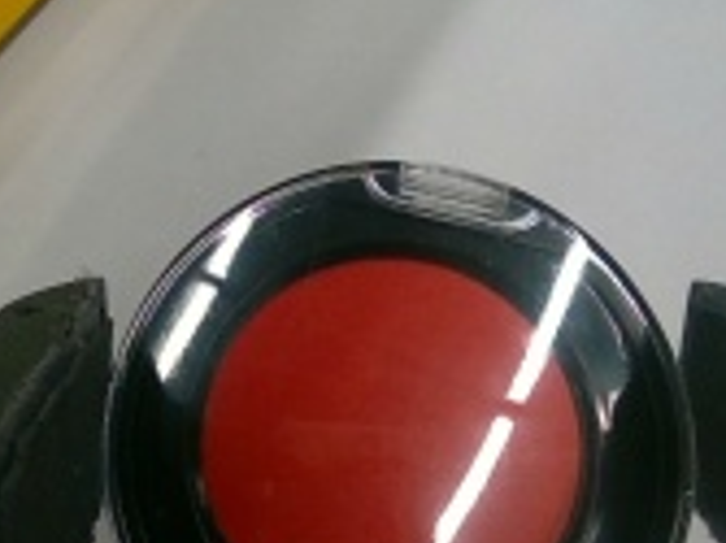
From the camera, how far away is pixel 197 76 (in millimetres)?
290

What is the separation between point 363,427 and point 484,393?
0.011 metres

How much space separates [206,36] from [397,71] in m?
0.062

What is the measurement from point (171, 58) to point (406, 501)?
9.38 inches

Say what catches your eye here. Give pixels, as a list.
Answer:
- clear lid (393, 458)

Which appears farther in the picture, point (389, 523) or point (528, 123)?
point (528, 123)

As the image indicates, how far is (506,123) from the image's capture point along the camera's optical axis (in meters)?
0.281

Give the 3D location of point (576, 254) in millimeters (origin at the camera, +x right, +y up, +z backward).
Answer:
(20, 2, -90)

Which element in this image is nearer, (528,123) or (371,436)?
(371,436)

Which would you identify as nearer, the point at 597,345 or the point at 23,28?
the point at 597,345

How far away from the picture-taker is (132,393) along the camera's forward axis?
84 mm

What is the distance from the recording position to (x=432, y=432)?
0.084 m

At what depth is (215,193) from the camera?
0.879ft

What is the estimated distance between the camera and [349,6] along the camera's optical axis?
30.6cm

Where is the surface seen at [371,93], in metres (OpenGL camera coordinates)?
(0.002, 0.054, -0.287)

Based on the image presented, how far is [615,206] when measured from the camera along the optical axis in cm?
26.6

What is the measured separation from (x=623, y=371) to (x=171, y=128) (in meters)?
0.216

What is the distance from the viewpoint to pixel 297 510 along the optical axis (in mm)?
81
